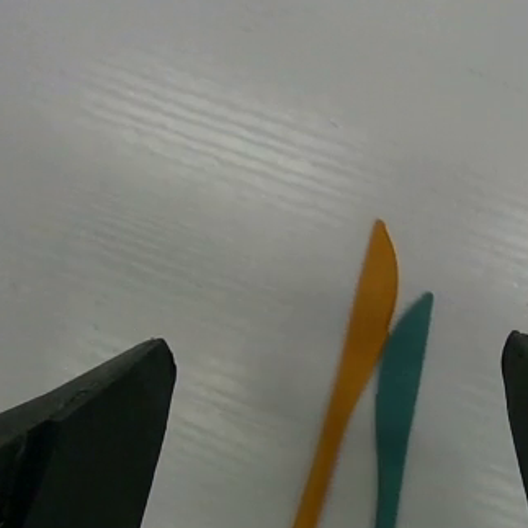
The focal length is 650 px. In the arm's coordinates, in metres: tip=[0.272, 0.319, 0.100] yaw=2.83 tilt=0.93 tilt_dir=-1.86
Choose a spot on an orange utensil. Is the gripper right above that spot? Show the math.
Orange utensil: at (380, 277)
Where the gripper would land: (352, 338)
Offset right in the image ≈ 0.009 m
Offset up in the image ≈ 0.021 m
Image right, in the arm's axes = (cos(yaw), sin(yaw)) = (cos(2.83), sin(2.83)) = (-0.952, 0.307)
Image up, in the arm's axes = (-sin(yaw), cos(yaw)) = (-0.307, -0.952)
Move = offset right · image right + offset up · image up = 0.009 · (-0.952, 0.307) + 0.021 · (-0.307, -0.952) = (-0.015, -0.017) m
Target = tip + move = (0.272, 0.319) + (-0.015, -0.017) = (0.257, 0.302) m
Distance to move = √((-0.015)² + (-0.017)²) = 0.023 m
Lined up (within 0.02 m)? 0.023 ≥ 0.02, so no
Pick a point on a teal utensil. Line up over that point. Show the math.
Teal utensil: at (406, 347)
Where the gripper would land: (352, 338)
Offset right in the image ≈ 0.018 m
Offset up in the image ≈ -0.004 m
Image right, in the arm's axes = (cos(yaw), sin(yaw)) = (cos(2.83), sin(2.83)) = (-0.952, 0.307)
Image up, in the arm's axes = (-sin(yaw), cos(yaw)) = (-0.307, -0.952)
Move = offset right · image right + offset up · image up = 0.018 · (-0.952, 0.307) + (-0.004) · (-0.307, -0.952) = (-0.016, 0.009) m
Target = tip + move = (0.272, 0.319) + (-0.016, 0.009) = (0.256, 0.328) m
Distance to move = √((-0.016)² + 0.009²) = 0.018 m
Lined up already (within 0.02 m)? 0.018 < 0.02, so yes
